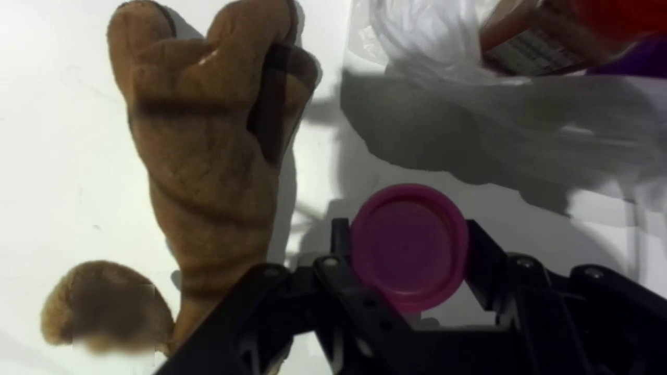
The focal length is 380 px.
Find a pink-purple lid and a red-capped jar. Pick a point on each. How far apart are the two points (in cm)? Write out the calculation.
Pink-purple lid: pixel (409, 250), depth ≈ 15.5 cm
Red-capped jar: pixel (541, 41), depth ≈ 16.4 cm
Gap across the image ≈ 10.6 cm
Depth gap = 16.4 - 15.5 = 0.9 cm
Straight-line distance = √(gap across the image² + depth gap²) = √(10.6² + 0.9²) = 10.6 cm
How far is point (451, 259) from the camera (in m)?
0.15
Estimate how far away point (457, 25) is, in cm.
18.0
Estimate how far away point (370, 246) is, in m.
0.16
